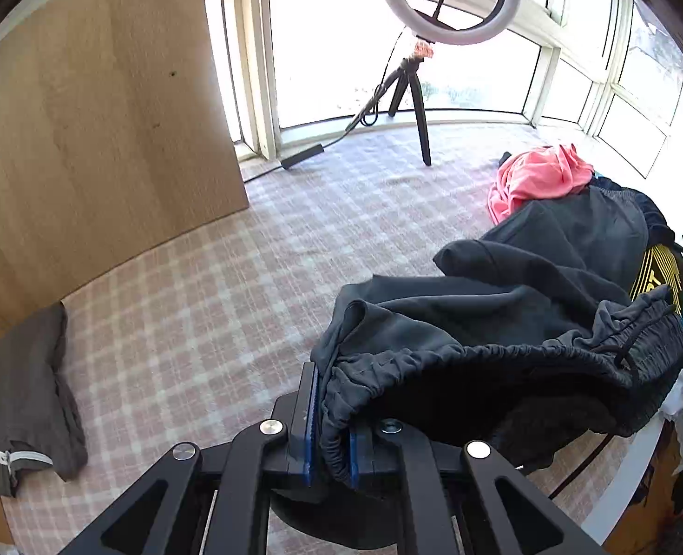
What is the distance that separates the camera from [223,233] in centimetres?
34.5

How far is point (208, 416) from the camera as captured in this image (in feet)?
0.704

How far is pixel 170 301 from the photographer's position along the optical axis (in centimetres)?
28.1

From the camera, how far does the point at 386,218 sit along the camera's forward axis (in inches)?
14.53

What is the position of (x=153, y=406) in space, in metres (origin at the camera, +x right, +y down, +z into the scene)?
(-0.184, 0.124, 0.212)

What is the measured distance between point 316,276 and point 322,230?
2.80 inches

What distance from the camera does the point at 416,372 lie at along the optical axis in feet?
0.277

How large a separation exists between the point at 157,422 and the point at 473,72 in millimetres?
927

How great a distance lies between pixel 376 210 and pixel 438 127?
365mm

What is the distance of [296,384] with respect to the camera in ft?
0.786

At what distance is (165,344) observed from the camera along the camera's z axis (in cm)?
25.2

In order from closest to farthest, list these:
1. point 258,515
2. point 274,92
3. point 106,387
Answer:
point 258,515 < point 106,387 < point 274,92

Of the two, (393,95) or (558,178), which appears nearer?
(558,178)

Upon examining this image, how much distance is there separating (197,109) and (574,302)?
44.3 centimetres

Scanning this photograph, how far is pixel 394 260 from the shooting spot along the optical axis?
32.8cm

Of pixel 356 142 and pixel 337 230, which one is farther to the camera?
pixel 356 142

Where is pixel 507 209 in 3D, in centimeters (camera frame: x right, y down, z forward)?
(24.5, -10.3, 35.9)

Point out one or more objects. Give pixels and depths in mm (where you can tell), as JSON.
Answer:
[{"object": "pink garment", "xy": [540, 176], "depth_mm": 329}, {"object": "checked desk", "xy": [220, 306], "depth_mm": 282}, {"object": "dark trousers", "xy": [499, 352]}]
